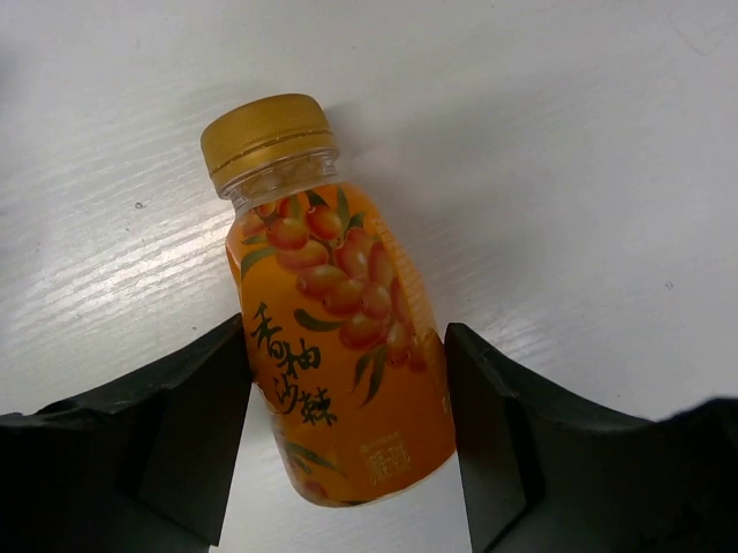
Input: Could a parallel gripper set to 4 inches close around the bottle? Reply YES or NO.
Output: YES
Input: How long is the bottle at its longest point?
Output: Approx. 4.6 inches
